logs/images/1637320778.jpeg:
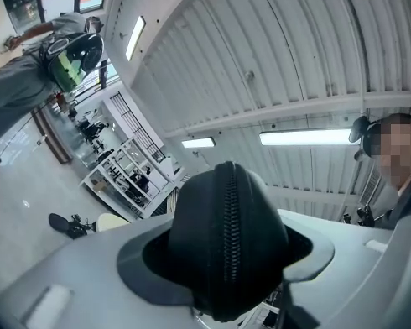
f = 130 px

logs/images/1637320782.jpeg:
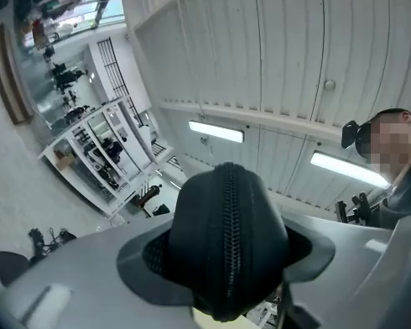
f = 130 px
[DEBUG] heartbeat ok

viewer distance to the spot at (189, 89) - 7.6 feet
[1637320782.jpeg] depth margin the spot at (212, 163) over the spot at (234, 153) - 3.2 feet
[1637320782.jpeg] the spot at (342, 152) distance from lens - 3.9 feet
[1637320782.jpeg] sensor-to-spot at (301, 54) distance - 2.7 feet
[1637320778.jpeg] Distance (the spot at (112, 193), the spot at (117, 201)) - 1.2 feet
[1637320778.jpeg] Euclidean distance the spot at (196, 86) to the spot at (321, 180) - 9.8 feet
